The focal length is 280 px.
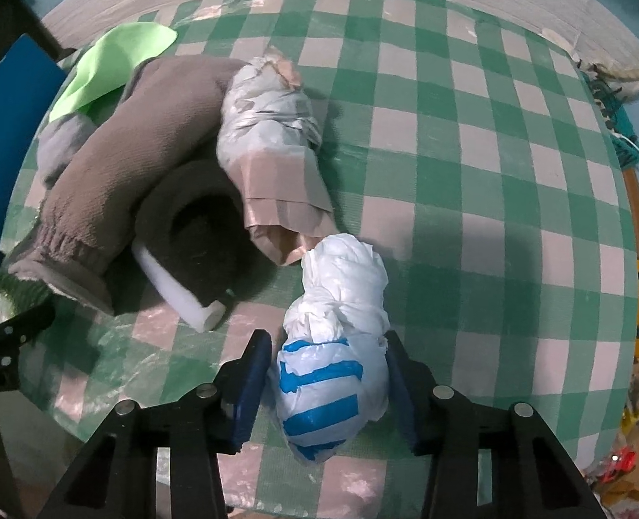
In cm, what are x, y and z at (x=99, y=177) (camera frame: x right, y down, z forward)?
(-10.2, -3.9, 9.8)

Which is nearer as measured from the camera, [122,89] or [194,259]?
[194,259]

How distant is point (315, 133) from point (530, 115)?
0.571 feet

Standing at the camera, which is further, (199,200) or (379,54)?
(379,54)

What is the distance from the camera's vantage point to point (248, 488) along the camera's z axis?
0.319 ft

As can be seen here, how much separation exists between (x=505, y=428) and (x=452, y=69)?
23.1 cm

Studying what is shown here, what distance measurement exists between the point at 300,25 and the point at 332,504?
1.046 ft

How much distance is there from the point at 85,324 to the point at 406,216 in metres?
0.209

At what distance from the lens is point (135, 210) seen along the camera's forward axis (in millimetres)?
119

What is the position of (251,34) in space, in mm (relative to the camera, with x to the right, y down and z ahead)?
(-58, -189, 176)

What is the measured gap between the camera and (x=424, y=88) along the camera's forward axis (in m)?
0.164

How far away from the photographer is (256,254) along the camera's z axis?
138 mm

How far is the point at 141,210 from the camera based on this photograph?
11.3 cm

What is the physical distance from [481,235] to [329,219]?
3.48 inches

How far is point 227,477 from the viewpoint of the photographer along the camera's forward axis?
0.100 meters

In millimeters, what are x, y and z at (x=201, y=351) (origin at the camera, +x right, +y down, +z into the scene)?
(-60, 46, 129)

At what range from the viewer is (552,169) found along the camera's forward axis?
5.66 inches

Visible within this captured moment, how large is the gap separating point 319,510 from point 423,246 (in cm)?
14.5

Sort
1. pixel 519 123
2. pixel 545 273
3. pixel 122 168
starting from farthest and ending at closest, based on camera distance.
pixel 519 123, pixel 545 273, pixel 122 168

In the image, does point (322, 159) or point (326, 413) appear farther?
point (322, 159)

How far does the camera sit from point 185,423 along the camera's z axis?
60 millimetres

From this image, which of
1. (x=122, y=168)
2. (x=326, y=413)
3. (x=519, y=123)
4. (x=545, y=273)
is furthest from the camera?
(x=519, y=123)

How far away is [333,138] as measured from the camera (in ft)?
0.529
